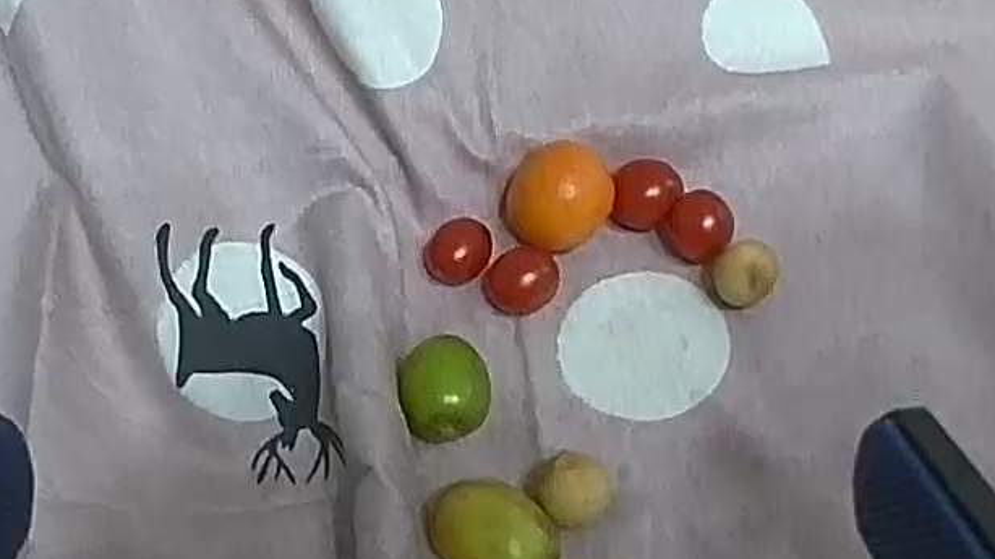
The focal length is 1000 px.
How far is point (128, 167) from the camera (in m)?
0.375
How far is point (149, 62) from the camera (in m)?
0.389
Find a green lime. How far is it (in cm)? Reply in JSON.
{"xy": [438, 375], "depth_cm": 34.9}
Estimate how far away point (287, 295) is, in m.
0.387
